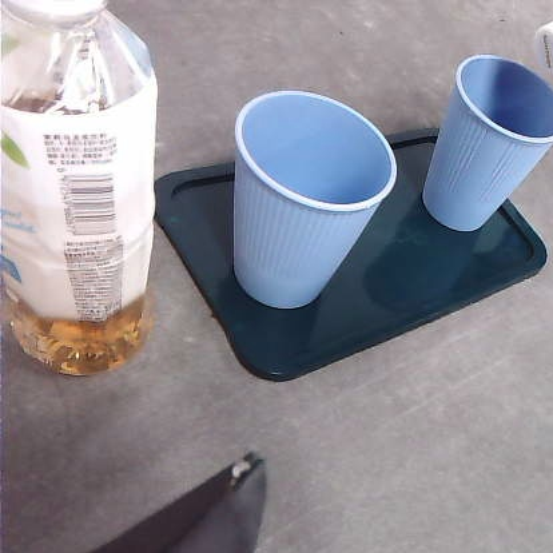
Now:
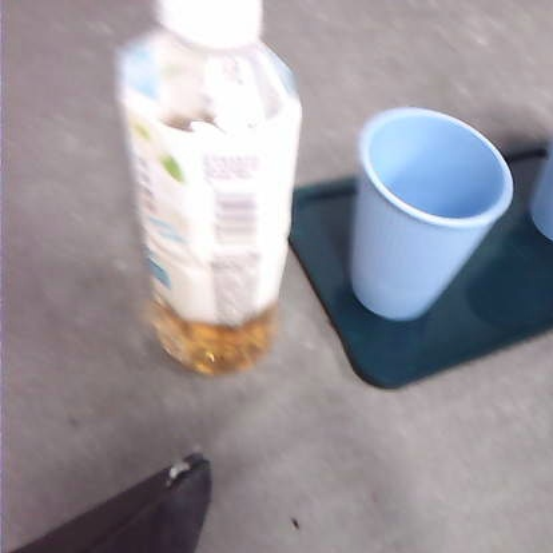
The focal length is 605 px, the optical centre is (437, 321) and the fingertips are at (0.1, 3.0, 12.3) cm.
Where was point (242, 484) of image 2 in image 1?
[117, 488]
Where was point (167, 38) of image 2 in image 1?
[6, 11]
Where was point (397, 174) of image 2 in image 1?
[276, 158]
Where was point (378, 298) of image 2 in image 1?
[263, 287]
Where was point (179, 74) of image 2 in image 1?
[21, 50]
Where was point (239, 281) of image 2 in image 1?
[99, 271]
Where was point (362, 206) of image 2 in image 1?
[241, 191]
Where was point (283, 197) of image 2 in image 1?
[146, 181]
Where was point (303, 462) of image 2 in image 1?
[186, 461]
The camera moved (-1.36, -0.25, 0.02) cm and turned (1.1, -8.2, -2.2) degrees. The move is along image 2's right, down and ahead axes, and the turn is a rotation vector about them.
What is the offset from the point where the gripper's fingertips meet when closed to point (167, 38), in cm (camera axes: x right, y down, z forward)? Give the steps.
In image 1: (6, 11)
Lens distortion: too large to triangulate
Depth ≈ 20.1 cm
Right of the camera = (x − centre x) × depth / focal length = (167 − 437) × 20.1 / 605 = -9.0 cm
Down from the camera = (y − centre y) × depth / focal length = (38 − 321) × 20.1 / 605 = -9.4 cm
Offset = (right, down, depth) − fingertips = (-9.0, -9.4, 20.1) − (0.1, 3.0, 12.3) = (-9.1, -12.4, 7.8) cm
Between the fingers? no
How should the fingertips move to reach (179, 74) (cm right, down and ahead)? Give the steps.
In image 1: (21, 50)
Lens distortion: too large to triangulate
Depth ≈ 20.4 cm
Right of the camera = (x − centre x) × depth / focal length = (179 − 437) × 20.4 / 605 = -8.7 cm
Down from the camera = (y − centre y) × depth / focal length = (74 − 321) × 20.4 / 605 = -8.3 cm
Offset = (right, down, depth) − fingertips = (-8.7, -8.3, 20.4) − (0.1, 3.0, 12.3) = (-8.8, -11.3, 8.1) cm
Between the fingers? no
